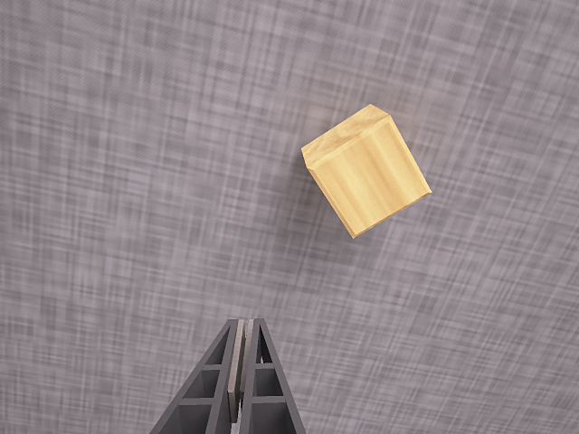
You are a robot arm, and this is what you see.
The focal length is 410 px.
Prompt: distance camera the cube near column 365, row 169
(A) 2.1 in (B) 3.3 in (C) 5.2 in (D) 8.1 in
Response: (C)

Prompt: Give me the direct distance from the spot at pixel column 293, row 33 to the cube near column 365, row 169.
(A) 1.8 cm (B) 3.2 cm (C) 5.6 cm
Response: (C)

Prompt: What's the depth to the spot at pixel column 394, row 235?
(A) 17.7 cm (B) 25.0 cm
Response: (A)

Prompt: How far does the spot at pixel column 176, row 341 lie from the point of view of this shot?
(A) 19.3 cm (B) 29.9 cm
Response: (A)

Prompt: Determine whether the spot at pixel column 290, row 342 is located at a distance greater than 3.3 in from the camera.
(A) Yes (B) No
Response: (A)

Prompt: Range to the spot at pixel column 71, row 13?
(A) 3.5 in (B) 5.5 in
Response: (B)

